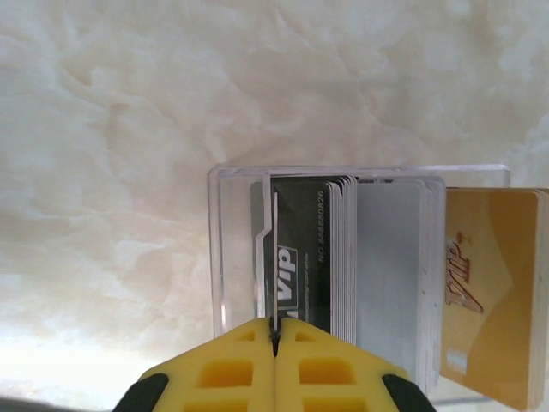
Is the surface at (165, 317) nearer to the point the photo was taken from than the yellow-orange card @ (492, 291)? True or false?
False
